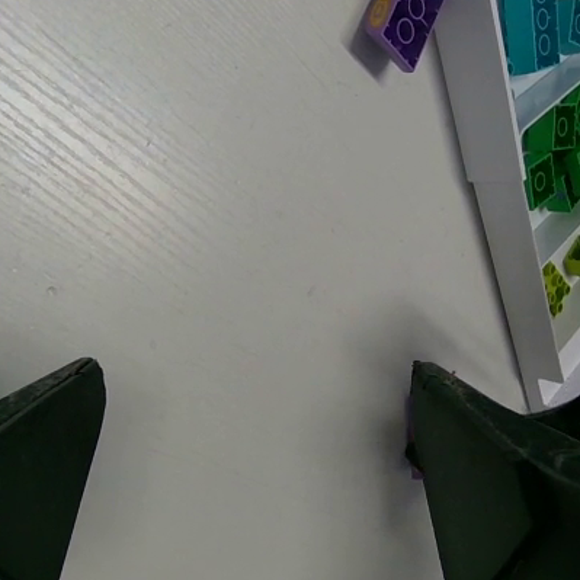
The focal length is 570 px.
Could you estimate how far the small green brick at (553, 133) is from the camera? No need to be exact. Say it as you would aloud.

forty centimetres

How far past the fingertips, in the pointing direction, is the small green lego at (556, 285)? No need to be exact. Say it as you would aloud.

twenty-one centimetres

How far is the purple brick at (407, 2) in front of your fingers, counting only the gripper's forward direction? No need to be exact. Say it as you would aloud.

twenty-four centimetres

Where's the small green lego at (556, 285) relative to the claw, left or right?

right

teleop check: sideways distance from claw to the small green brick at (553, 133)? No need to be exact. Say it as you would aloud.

right by twenty centimetres

